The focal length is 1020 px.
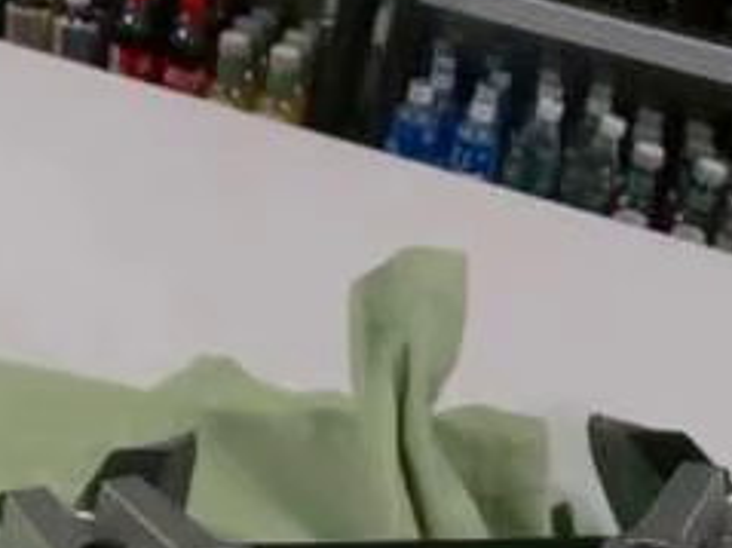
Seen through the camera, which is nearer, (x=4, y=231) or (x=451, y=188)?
(x=4, y=231)

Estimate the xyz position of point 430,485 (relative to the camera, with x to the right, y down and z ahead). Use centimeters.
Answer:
(1.9, 6.3, 30.7)

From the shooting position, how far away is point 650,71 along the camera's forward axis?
1.429 metres

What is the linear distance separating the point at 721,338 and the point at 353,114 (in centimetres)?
85.5

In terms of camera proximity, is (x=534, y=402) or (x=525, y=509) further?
(x=534, y=402)

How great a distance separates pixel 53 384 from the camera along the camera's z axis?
346 millimetres

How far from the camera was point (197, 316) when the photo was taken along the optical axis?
39.5 cm

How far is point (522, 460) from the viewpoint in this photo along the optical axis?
1.116 ft

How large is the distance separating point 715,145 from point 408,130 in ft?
1.387

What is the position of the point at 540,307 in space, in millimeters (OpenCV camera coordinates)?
(78, 15, 455)

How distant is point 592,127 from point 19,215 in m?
0.968

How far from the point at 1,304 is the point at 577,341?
23.3 cm

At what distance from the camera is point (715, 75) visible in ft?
3.895

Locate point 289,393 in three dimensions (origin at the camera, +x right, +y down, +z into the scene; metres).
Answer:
(-0.027, 0.042, 0.363)

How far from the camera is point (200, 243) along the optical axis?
441mm

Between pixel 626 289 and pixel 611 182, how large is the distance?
83.1cm

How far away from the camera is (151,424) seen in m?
0.340

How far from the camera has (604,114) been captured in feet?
4.298

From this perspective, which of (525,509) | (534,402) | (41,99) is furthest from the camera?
(41,99)

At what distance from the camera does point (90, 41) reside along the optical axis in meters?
1.347

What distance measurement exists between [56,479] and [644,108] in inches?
47.23

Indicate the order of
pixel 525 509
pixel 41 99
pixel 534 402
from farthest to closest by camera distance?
pixel 41 99 > pixel 534 402 > pixel 525 509
